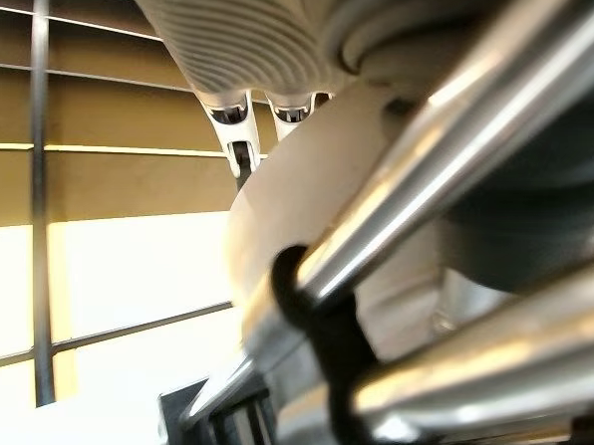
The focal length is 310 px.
line length the surface at 281,187 to the surface at 496,247 (cm) = 6.0
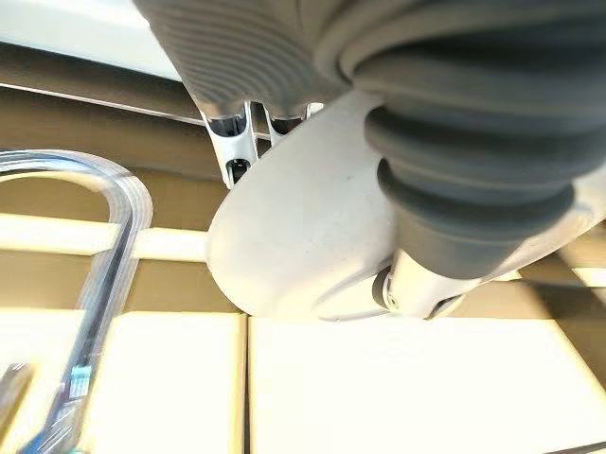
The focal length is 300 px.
line length the surface at 373,108 to the surface at 528,243 (cm) = 6.5
